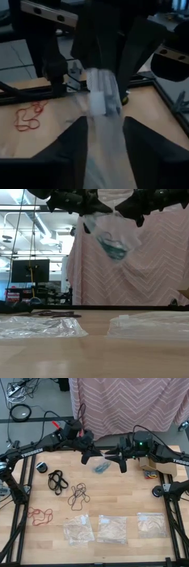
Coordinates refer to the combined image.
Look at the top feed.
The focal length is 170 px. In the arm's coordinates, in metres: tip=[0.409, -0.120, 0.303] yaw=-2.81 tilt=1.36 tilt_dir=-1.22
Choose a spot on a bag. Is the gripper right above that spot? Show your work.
Bag: pixel (102, 105)
Going straight down, the gripper lands at: (104, 129)
Gap right in the picture ≈ 0.000 m
Gap up in the picture ≈ 0.013 m
Picture right, in the arm's axes = (cos(yaw), sin(yaw)) = (cos(-2.81), sin(-2.81)) = (-0.946, -0.326)
Picture up, in the arm's axes = (-sin(yaw), cos(yaw)) = (0.326, -0.946)
Move = gap right × picture right + gap up × picture up = 0.000 × (-0.946, -0.326) + 0.013 × (0.326, -0.946) = (0.004, -0.012) m
Goal = tip + move = (0.409, -0.120) + (0.004, -0.012) = (0.413, -0.132) m
Length of the move = √(0.004² + (-0.012)²) = 0.013 m
Lined up (within 0.02 m)? 0.013 < 0.02, so yes
